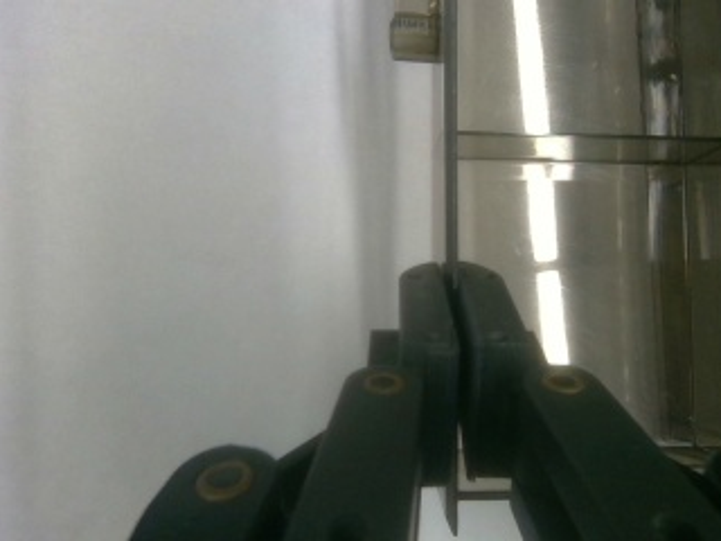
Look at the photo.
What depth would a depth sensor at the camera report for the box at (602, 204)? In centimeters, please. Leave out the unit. 15.6
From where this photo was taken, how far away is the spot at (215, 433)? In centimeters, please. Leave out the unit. 14.8
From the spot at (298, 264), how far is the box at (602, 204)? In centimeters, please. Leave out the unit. 10.1
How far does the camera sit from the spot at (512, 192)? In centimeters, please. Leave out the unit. 15.5
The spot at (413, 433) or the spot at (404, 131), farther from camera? spot at (404, 131)
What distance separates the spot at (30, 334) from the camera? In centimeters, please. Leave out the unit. 14.7
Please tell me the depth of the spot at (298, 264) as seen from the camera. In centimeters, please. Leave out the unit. 15.1
